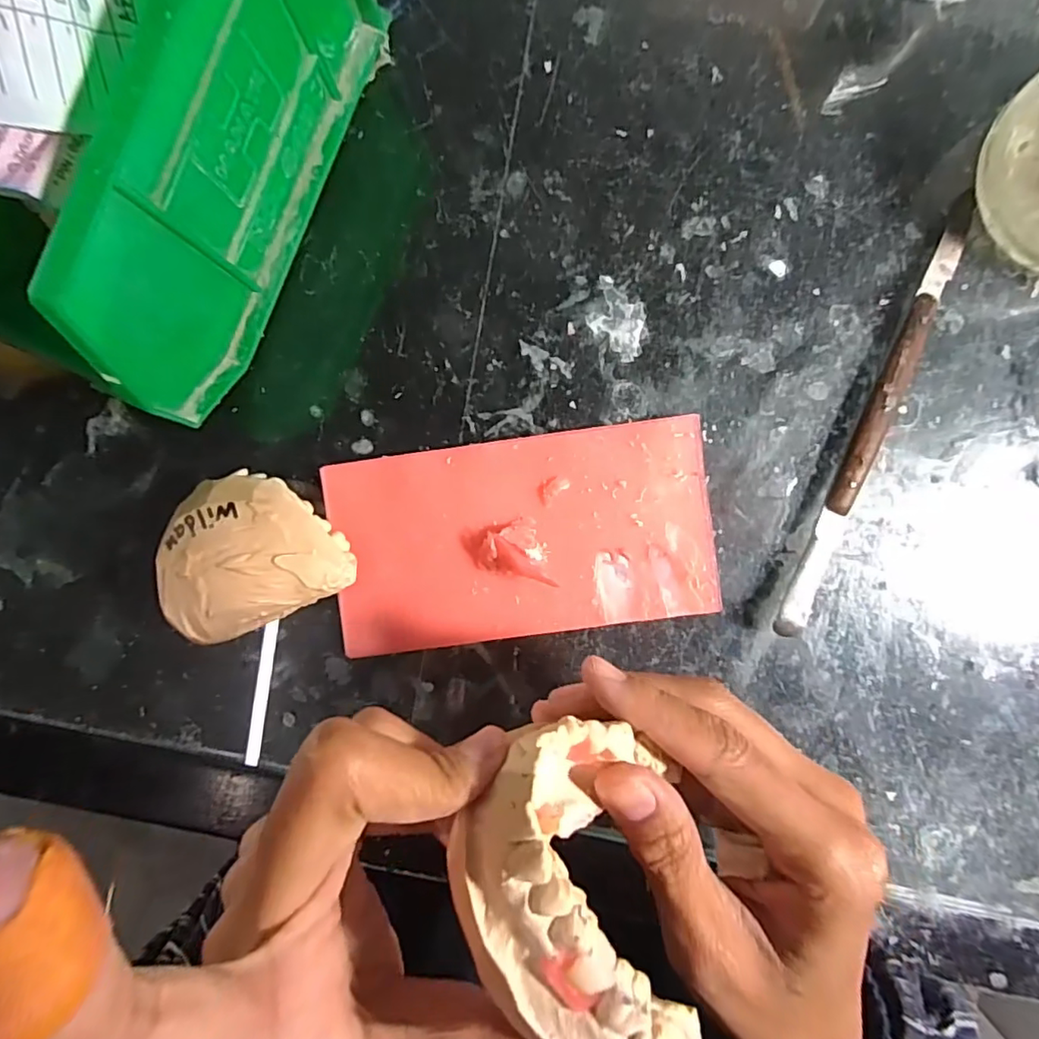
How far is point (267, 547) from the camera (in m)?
0.20
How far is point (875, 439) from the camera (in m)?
0.21
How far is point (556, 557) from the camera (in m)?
0.21
